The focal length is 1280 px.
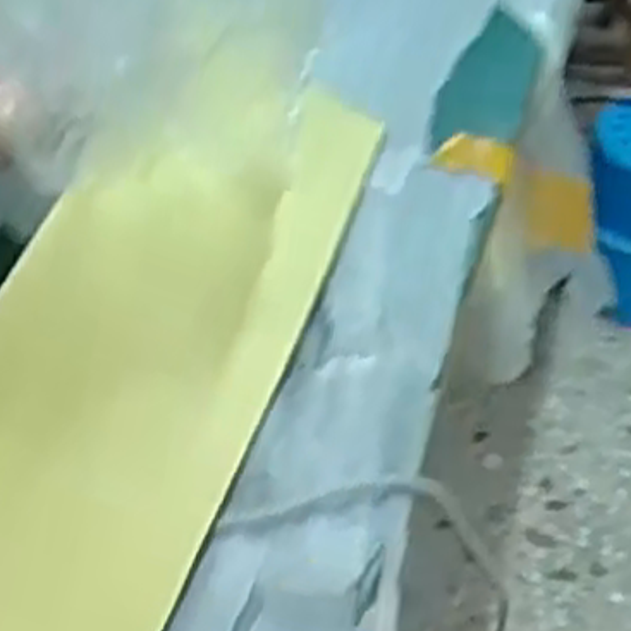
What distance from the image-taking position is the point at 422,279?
0.551m

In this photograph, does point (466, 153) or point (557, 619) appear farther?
point (557, 619)

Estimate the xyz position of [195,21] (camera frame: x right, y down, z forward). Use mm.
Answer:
(-45, -107, 484)

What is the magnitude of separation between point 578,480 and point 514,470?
0.238ft

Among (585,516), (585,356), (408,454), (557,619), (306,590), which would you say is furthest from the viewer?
(585,356)

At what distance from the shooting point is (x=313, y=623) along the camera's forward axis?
39.0cm

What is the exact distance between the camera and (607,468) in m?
1.536

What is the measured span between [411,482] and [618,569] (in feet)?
3.349

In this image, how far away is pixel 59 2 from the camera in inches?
19.73

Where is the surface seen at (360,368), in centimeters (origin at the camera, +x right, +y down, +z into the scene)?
(1.7, 2.1, 49.3)

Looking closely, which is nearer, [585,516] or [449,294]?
[449,294]

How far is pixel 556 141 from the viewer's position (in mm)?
765

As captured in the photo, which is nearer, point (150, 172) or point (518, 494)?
point (150, 172)

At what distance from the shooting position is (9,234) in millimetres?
557

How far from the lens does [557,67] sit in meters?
0.743

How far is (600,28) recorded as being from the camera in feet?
6.693

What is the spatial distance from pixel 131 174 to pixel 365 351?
0.114 m

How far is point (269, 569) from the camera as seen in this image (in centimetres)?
40.5

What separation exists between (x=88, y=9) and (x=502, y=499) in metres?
1.125

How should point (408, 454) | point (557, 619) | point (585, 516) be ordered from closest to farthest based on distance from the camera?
point (408, 454), point (557, 619), point (585, 516)

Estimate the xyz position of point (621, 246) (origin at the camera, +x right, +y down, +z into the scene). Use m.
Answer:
(0.374, -0.081, 1.663)

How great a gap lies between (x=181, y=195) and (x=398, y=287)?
0.324ft

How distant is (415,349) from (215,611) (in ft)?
0.510
